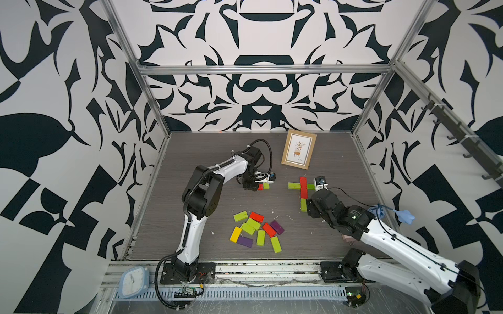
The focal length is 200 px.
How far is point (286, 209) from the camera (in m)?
0.93
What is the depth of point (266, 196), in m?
0.97
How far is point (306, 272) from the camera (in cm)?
77.3
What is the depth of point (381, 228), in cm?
51.1
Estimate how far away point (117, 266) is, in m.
0.78
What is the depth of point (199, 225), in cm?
59.5
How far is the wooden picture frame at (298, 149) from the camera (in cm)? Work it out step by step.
Real size ≈ 18.8 cm
Opposite edges: (295, 166), (302, 132)
Size in the image = √((302 - 295)² + (166 - 132)²) = 35 px
Depth = focal length · real size / size in the image = 200 · 18.8 / 35 = 107.4 cm
